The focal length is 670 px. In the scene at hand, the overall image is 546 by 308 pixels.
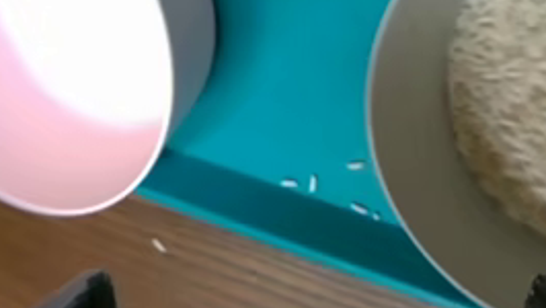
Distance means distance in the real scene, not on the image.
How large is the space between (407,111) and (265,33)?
0.065 m

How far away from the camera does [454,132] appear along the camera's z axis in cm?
19.3

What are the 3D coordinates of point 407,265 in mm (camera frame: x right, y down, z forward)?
(44, 36, 223)

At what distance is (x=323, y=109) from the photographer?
0.730ft

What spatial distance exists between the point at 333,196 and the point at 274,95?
0.133 ft

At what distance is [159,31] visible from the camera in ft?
0.587

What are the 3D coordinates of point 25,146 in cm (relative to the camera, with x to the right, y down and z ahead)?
(-8.7, -0.3, 24.2)

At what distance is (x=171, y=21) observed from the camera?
182 millimetres

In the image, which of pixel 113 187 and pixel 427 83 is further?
pixel 113 187

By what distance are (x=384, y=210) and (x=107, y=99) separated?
103 mm

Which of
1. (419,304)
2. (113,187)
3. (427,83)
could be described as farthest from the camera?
(419,304)

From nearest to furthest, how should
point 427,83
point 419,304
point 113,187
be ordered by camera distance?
point 427,83 < point 113,187 < point 419,304

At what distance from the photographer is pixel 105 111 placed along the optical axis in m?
0.238

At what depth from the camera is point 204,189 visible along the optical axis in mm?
247

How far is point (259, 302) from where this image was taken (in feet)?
0.895

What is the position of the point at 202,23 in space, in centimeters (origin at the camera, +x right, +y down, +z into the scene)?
(-2.2, -4.1, 20.6)

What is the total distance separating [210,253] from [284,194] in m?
0.050

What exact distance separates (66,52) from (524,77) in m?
0.156

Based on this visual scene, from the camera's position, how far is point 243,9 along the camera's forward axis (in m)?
0.220

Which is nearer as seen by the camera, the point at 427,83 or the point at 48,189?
the point at 427,83

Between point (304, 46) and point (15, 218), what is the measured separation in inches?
6.90

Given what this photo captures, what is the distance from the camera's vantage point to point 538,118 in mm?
182
